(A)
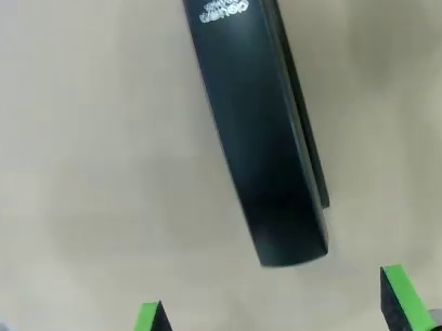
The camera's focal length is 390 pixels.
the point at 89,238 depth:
9.0 in
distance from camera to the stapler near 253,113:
5.1 in
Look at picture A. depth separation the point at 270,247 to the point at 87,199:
2.8 in
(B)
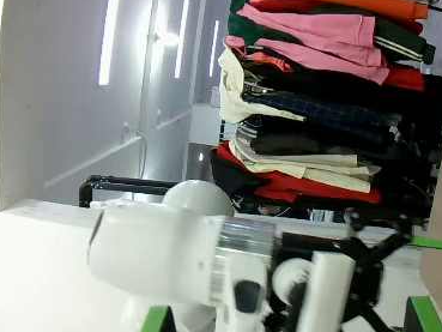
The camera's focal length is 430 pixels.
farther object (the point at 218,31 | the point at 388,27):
The point at 218,31
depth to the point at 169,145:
194.9 in
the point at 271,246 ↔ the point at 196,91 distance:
216.0 in
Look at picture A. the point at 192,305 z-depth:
9.5 in
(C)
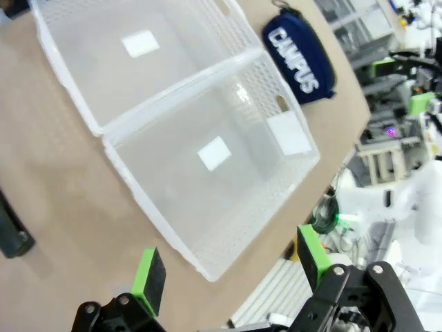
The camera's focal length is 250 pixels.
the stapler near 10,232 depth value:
7.2 in
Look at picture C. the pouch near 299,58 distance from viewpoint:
18.2 in
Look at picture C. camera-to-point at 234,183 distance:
15.9 in
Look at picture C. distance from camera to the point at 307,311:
2.8 in
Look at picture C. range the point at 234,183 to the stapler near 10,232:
12.8 in
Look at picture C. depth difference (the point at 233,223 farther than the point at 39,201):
5.2 in
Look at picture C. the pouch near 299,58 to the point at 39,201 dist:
20.2 in
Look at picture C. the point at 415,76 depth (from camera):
10.2 in
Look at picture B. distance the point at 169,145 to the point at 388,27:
141.1 in
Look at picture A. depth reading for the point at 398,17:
5.8 in
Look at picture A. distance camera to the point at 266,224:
5.6 in
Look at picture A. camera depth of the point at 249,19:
4.8 in
